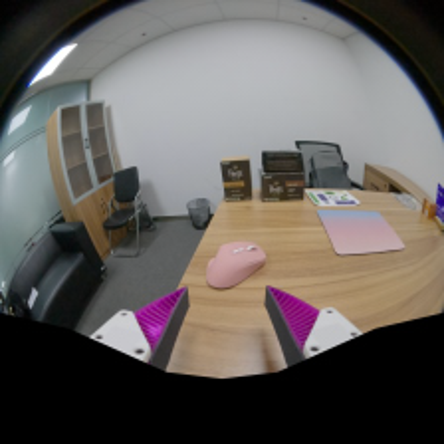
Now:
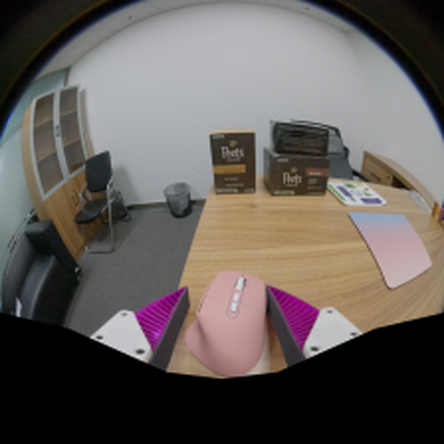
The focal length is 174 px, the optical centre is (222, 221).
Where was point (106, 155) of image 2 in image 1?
[133, 170]
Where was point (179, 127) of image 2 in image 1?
[199, 148]
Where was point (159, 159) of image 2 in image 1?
[182, 176]
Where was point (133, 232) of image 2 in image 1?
[157, 240]
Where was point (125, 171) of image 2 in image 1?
[152, 186]
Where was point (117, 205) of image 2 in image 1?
[143, 215]
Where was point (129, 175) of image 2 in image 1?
[155, 189]
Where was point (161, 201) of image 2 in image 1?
[184, 213]
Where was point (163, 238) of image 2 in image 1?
[183, 246]
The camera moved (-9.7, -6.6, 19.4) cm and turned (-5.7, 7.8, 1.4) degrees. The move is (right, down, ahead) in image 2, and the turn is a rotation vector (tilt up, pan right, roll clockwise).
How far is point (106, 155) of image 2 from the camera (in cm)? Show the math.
Same point in image 1: (133, 170)
Lens distortion: too large to triangulate
Depth by eye ≈ 141.2 cm
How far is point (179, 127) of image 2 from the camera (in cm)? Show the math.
Same point in image 1: (199, 148)
Lens distortion: too large to triangulate
Depth by eye ≈ 152.4 cm
